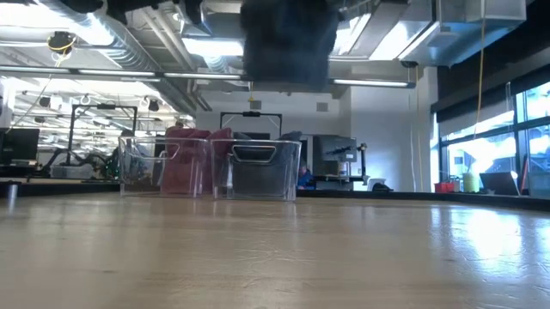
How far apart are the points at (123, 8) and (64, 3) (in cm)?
8.9
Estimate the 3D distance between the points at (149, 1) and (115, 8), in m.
0.06
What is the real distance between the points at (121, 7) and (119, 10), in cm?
0.9
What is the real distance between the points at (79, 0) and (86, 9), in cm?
2.9
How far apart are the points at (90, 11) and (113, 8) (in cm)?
4.2
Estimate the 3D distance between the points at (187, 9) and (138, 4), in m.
0.09
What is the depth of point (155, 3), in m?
0.51
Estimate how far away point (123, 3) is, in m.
0.50
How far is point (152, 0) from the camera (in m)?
0.50
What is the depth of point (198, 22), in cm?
57.0
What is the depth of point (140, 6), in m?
0.51
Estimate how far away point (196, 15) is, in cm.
55.0
